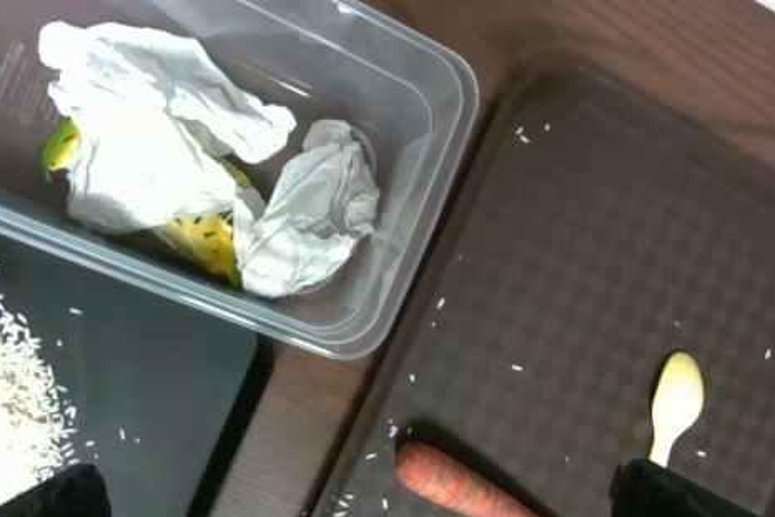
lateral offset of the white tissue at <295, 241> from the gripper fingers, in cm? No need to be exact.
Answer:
left 3
